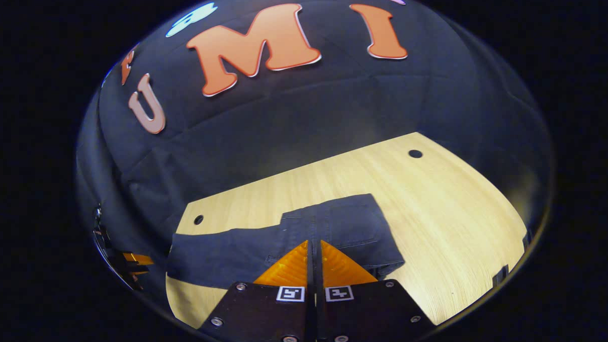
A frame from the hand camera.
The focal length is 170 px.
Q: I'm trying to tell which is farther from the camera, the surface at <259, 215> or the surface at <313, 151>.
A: The surface at <313, 151>.
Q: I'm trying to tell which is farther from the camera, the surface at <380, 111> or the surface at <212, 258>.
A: The surface at <380, 111>.
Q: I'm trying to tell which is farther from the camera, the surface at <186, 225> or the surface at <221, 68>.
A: The surface at <186, 225>.
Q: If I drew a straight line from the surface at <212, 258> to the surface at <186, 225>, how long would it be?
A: Roughly 323 millimetres.
